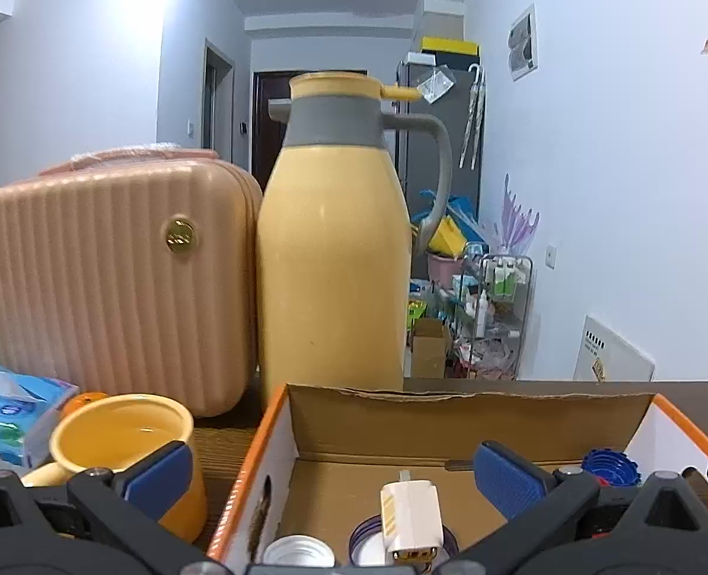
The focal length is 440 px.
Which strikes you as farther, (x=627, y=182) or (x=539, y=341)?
(x=539, y=341)

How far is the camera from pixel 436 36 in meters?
3.207

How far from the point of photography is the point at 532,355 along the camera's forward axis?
184.4 centimetres

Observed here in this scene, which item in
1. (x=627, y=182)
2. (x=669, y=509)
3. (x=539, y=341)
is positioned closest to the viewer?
(x=669, y=509)

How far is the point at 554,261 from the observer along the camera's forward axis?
5.529 ft

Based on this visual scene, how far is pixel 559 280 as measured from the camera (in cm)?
162.9

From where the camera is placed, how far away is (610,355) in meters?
1.183

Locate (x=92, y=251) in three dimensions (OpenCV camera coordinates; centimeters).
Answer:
(-22.1, -3.6, 33.2)

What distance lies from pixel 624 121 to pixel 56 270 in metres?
1.450

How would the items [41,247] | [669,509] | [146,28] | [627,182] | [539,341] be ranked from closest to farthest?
[669,509]
[41,247]
[627,182]
[539,341]
[146,28]

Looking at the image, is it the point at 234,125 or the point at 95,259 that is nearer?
the point at 95,259

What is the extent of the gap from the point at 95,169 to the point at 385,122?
0.271 m

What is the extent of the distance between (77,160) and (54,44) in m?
2.862

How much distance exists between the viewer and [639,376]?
1.014 meters

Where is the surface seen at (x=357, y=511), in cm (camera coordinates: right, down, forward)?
(0.4, 15.7, 28.4)

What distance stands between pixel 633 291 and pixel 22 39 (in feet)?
12.245

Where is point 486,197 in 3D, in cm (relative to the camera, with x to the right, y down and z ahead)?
(83.2, -57.6, 267.8)

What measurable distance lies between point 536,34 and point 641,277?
1319 mm

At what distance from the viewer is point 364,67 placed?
4212 millimetres

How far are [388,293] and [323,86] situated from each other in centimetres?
18.1

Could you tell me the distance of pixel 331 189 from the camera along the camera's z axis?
34.5cm

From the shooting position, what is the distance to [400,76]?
274.7 centimetres

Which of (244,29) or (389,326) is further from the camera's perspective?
(244,29)
